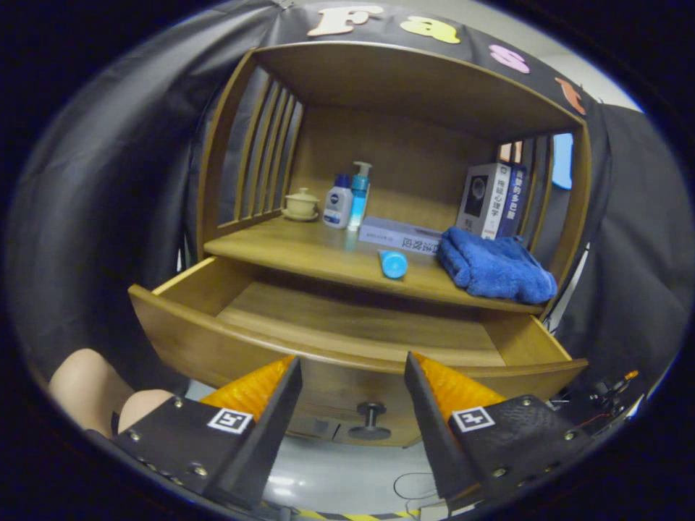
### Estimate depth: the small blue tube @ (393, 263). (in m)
approximately 0.287 m

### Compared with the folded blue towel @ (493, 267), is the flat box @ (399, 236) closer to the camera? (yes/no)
no

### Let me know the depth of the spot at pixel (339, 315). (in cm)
approximately 39.2 cm

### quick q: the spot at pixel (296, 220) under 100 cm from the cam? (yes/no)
yes

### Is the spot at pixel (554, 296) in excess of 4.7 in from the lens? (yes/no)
yes

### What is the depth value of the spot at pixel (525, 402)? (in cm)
approximately 5.9 cm

